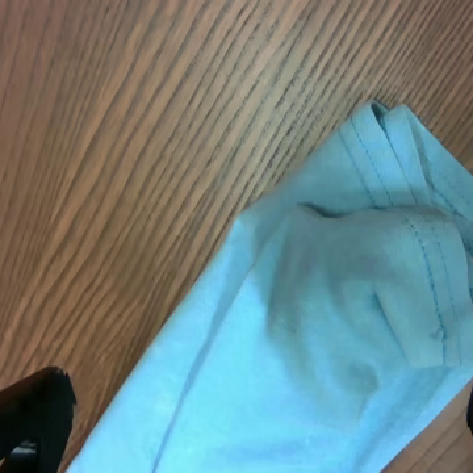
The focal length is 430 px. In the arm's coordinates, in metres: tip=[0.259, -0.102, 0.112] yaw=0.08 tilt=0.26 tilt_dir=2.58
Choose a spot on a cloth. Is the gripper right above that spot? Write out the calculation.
Cloth: pixel (377, 277)
Where the gripper would land: (313, 270)
Gap right in the picture ≈ 0.025 m
Gap up in the picture ≈ 0.001 m
Picture right, in the arm's axes = (cos(yaw), sin(yaw)) = (cos(0.08), sin(0.08)) = (0.997, 0.080)
Picture up, in the arm's axes = (-sin(yaw), cos(yaw)) = (-0.080, 0.997)
Move = gap right * picture right + gap up * picture up = 0.025 * (0.997, 0.080) + 0.001 * (-0.080, 0.997) = (0.025, 0.003) m
Goal = tip + move = (0.259, -0.102) + (0.025, 0.003) = (0.284, -0.099) m
Length of the move = sqrt(0.025^2 + 0.003^2) = 0.025 m
Lined up (within 0.02 m)? 0.025 >= 0.02, so no
